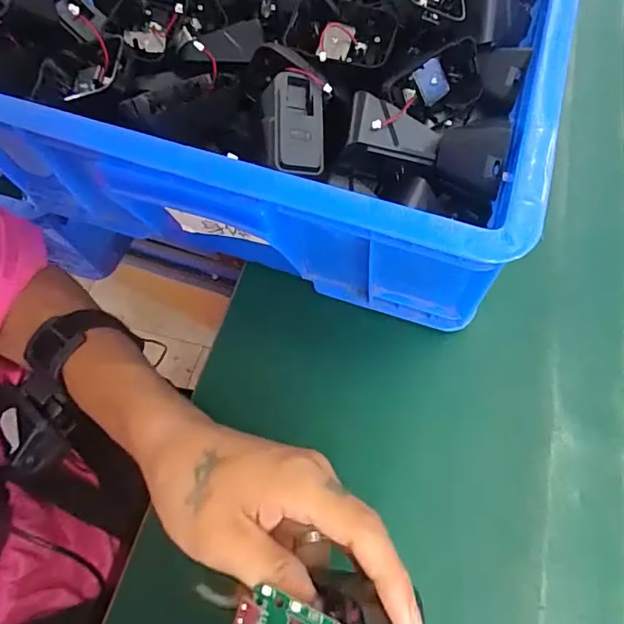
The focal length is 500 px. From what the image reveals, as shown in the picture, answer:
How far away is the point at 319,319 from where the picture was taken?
42.2 cm

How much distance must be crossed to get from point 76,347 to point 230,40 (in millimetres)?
229

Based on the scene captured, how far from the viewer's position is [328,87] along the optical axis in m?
0.285

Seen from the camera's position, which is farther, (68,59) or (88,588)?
(88,588)

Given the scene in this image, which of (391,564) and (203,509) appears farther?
(203,509)

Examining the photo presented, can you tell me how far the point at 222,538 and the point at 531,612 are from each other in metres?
0.192

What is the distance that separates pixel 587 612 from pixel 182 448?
0.819 ft

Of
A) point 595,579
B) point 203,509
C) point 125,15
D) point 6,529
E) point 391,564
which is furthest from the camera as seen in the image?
point 6,529

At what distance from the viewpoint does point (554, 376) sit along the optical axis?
0.354 meters

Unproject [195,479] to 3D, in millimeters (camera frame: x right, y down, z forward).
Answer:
(-54, 76, 263)

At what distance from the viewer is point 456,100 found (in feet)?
1.023

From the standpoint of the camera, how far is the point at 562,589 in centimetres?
31.3

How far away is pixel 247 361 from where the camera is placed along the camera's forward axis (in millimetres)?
433

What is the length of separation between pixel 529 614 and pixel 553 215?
269mm

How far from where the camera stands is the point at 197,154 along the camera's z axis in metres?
0.272

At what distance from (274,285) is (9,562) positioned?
0.270m

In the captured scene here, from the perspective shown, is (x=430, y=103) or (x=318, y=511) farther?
(x=430, y=103)

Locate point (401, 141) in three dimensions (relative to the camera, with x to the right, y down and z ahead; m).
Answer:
(0.054, -0.103, 0.283)

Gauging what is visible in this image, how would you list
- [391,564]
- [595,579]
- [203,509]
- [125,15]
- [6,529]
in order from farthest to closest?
[6,529] → [125,15] → [595,579] → [203,509] → [391,564]

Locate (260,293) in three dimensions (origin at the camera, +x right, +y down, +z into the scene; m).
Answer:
(-0.041, -0.019, 0.422)

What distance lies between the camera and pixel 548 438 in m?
0.343

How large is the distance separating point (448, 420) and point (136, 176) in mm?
272

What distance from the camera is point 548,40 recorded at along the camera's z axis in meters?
0.282
